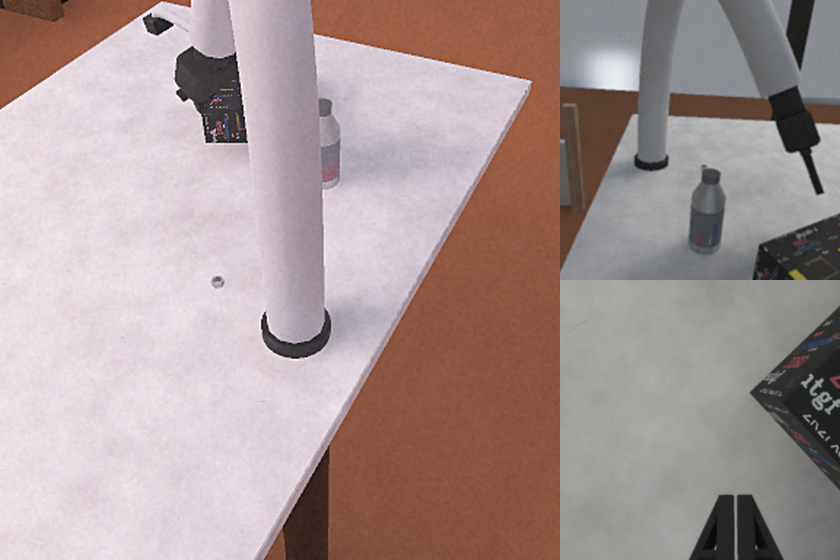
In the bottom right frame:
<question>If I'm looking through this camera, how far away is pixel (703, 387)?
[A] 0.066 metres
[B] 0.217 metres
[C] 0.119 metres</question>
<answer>[B] 0.217 metres</answer>
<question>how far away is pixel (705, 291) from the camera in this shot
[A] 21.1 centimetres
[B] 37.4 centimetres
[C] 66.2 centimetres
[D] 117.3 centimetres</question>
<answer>[A] 21.1 centimetres</answer>
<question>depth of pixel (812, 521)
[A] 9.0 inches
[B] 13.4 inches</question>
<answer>[A] 9.0 inches</answer>
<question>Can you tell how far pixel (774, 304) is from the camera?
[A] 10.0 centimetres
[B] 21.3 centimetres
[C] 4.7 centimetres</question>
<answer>[B] 21.3 centimetres</answer>
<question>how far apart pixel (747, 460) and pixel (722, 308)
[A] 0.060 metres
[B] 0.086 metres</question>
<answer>[B] 0.086 metres</answer>
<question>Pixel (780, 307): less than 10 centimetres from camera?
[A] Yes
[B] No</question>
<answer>[B] No</answer>
